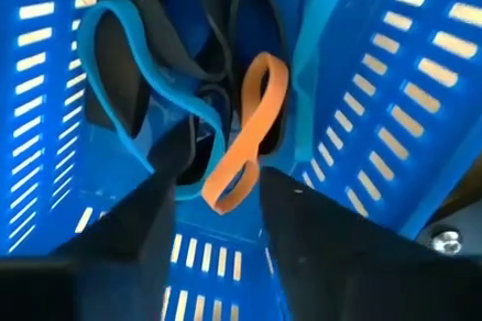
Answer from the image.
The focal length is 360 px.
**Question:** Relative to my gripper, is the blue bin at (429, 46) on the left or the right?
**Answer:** Right.

